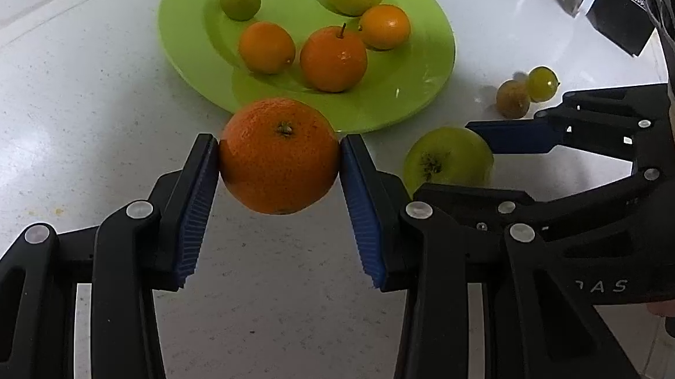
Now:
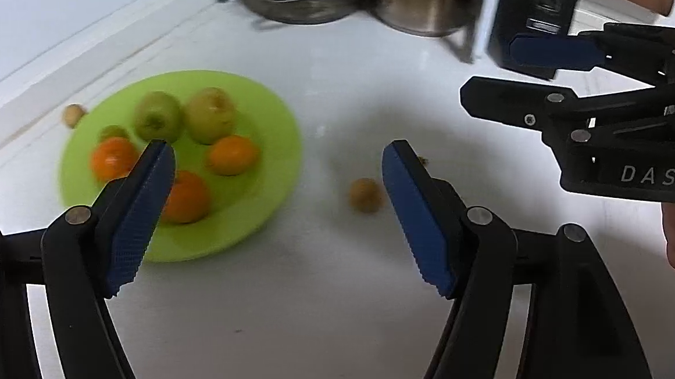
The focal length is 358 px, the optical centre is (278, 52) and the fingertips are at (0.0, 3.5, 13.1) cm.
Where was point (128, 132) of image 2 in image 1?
out of view
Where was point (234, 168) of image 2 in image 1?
[387, 40]
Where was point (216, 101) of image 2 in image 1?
out of view
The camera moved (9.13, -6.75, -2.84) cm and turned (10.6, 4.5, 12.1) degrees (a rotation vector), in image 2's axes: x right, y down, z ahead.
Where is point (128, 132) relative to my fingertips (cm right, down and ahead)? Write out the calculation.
Same point in image 1: out of view, so can't triangulate
Depth ≈ 32.3 cm
Right of the camera ≈ -14.7 cm
Down from the camera ≈ 7.9 cm
Offset = (right, down, depth) − fingertips = (-14.7, 7.9, 32.3) − (0.0, 3.5, 13.1) = (-14.7, 4.4, 19.2) cm
Would the fingertips close on that exact spot? no
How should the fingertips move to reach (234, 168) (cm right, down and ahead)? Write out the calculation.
Same point in image 1: (387, 40)
Lens distortion: small
Corrected for the turn = (387, 40) rotated by (-10.6, -4.5, -12.1) degrees = (360, 86)
Disparity in x = 360 − 234 = 126 px
Pixels from centre = 360 − 278 = 82 px
Depth = (focal length × move right − pixels from centre × move ahead) ÷ disparity = (358 × 9.13 − 82 × (-2.84)) ÷ 126 = (3268.54 − (-232.88)) ÷ 126 = 3501.42 ÷ 126 = 27.8 cm
Right of the camera ≈ -3.6 cm
Down from the camera ≈ 9.4 cm
Offset = (right, down, depth) − fingertips = (-3.6, 9.4, 27.8) − (0.0, 3.5, 13.1) = (-3.6, 5.9, 14.7) cm
Would the fingertips close on that exact spot? no
